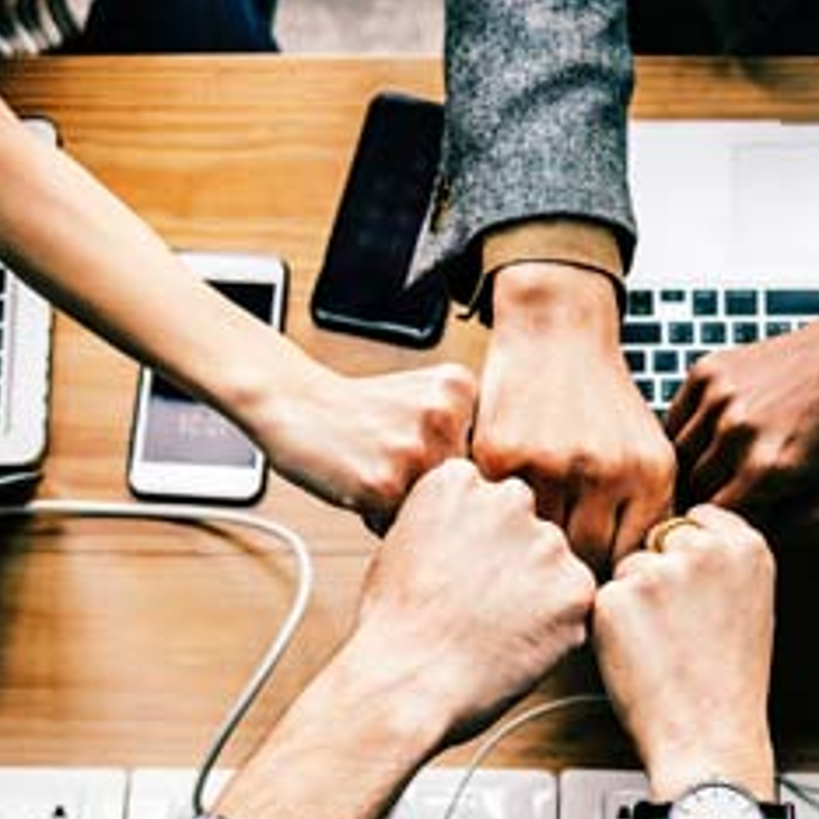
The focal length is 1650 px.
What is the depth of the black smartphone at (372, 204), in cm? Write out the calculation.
Opposite edges: (422, 96), (368, 339)
True span across the line of sight ≈ 16.5 cm
Span in the image = √((422 - 368)² + (339 - 96)²) = 249 px
Distance = focal length · true span / span in the image = 1650 · 16.5 / 249 = 109.3 cm
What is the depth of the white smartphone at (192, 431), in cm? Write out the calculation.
Opposite edges: (221, 253), (194, 502)
True span across the line of sight ≈ 16.2 cm
Span in the image = √((221 - 194)² + (502 - 253)²) = 250 px
Distance = focal length · true span / span in the image = 1650 · 16.2 / 250 = 106.9 cm
